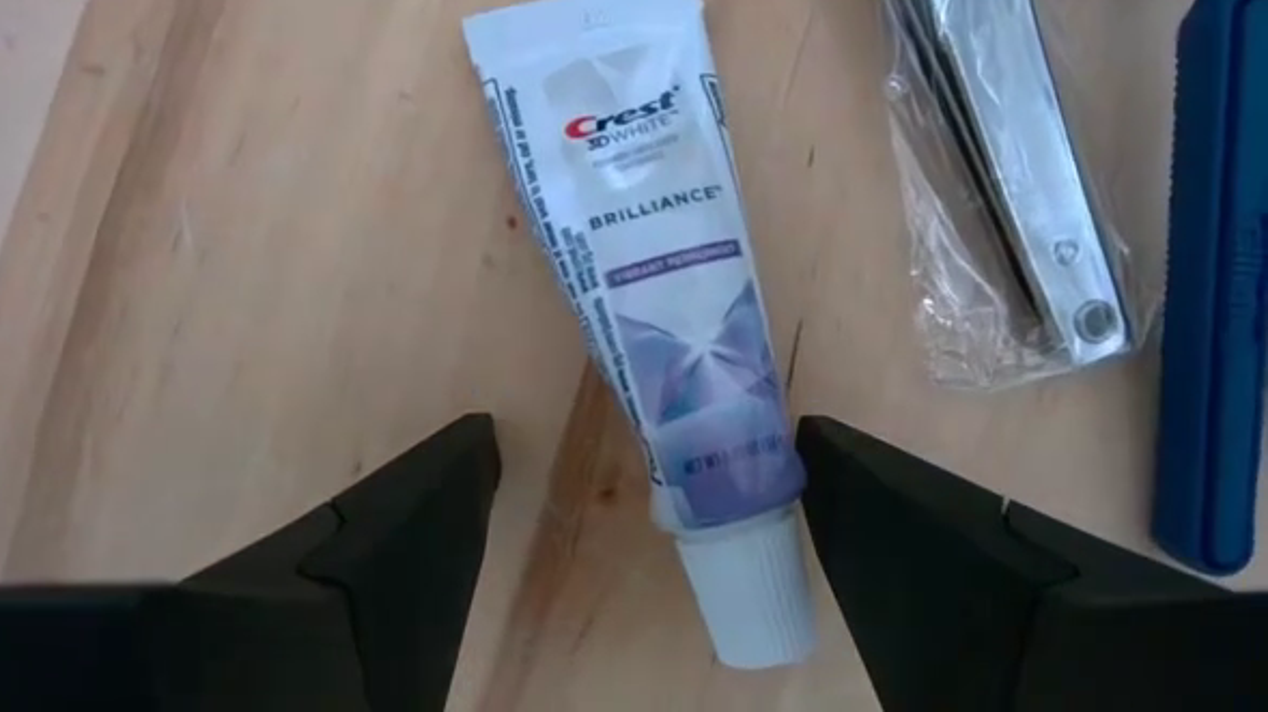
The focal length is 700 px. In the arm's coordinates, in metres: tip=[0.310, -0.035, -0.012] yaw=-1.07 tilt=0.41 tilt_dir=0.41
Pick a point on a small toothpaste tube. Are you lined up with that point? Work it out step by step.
Small toothpaste tube: at (655, 347)
Spot straight below the gripper: (649, 452)
Error right in the picture ~ 0.000 m
Error up in the picture ~ 0.016 m
Picture right, in the arm's axes = (cos(yaw), sin(yaw)) = (cos(-1.07), sin(-1.07)) = (0.480, -0.877)
Picture up, in the arm's axes = (-sin(yaw), cos(yaw)) = (0.877, 0.480)
Move = error right * picture right + error up * picture up = 0.000 * (0.480, -0.877) + 0.016 * (0.877, 0.480) = (0.014, 0.008) m
Goal = tip + move = (0.310, -0.035) + (0.014, 0.008) = (0.324, -0.027) m
Length of the move = sqrt(0.014**2 + 0.008**2) = 0.016 m
Lined up (within 0.02 m)? 0.016 < 0.02, so yes
